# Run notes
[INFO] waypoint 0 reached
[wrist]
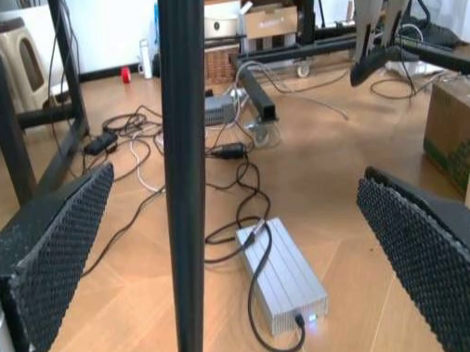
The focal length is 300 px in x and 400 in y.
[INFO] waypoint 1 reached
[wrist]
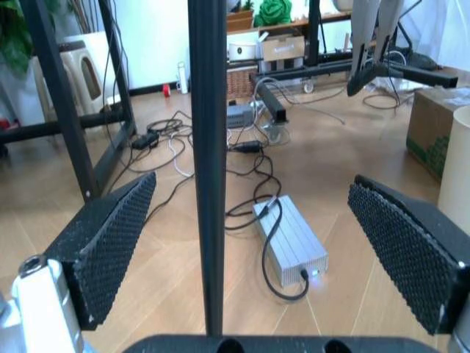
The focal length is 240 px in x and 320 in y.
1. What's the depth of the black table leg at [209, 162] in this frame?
The camera depth at the black table leg at [209, 162] is 31.1 cm.
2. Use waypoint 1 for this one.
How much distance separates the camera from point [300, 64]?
By my estimate, point [300, 64] is 201.1 cm from the camera.
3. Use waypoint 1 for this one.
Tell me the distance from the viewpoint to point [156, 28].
From where the picture was taken, point [156, 28] is about 232.8 cm away.
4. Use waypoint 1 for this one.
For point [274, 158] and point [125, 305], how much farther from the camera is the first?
Seen from the camera, point [274, 158] lies further off than point [125, 305] by about 52.0 cm.
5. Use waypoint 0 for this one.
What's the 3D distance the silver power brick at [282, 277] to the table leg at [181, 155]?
The silver power brick at [282, 277] and the table leg at [181, 155] sit about 47.4 cm from each other.
